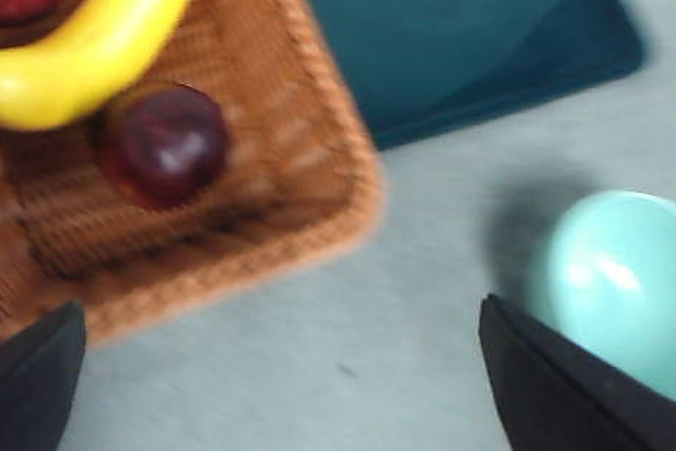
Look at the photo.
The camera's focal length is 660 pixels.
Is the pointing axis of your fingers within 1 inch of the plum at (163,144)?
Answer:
No
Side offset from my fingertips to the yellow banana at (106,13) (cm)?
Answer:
left: 8.7
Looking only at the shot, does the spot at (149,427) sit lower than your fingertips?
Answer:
Yes
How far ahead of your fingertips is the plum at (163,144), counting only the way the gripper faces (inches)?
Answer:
6.5
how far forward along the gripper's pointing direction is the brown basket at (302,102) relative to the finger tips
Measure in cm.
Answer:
22.0
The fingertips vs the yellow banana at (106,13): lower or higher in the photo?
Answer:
Lower
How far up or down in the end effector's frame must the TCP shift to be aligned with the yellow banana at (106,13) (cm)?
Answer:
up: 2.5
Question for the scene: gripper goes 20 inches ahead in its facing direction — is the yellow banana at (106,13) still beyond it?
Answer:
No
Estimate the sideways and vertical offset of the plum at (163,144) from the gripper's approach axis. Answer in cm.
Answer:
left: 5.4, then down: 2.3
